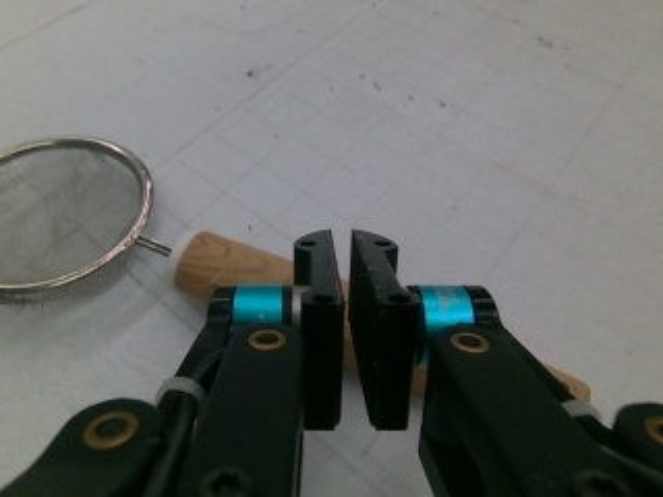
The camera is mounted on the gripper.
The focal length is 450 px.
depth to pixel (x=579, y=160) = 18.7 centimeters
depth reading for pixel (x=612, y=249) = 16.4 centimeters
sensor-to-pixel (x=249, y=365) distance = 6.0 centimeters
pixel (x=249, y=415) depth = 5.2 centimeters
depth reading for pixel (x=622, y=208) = 17.4 centimeters
